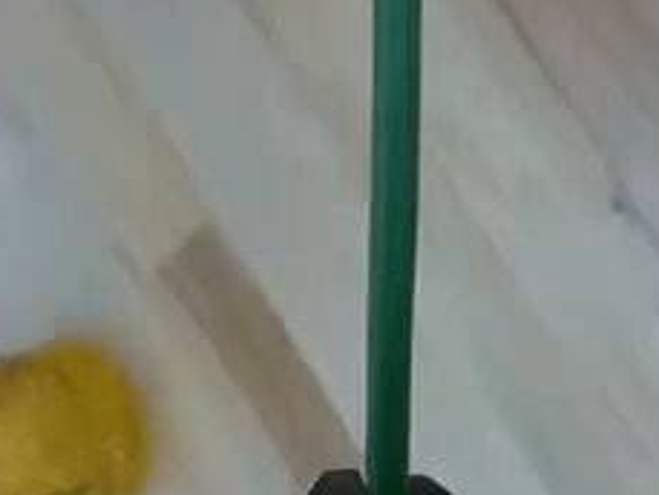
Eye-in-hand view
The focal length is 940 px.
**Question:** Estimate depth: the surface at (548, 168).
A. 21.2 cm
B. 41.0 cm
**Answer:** A

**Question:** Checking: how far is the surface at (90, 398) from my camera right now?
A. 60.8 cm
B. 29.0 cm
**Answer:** B

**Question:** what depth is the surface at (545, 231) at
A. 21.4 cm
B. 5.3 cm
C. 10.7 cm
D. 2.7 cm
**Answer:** A

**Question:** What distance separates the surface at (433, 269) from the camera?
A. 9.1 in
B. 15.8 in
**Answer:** A

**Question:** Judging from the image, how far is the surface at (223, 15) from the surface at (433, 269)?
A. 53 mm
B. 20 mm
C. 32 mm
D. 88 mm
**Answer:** D

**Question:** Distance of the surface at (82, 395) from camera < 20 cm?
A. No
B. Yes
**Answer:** A

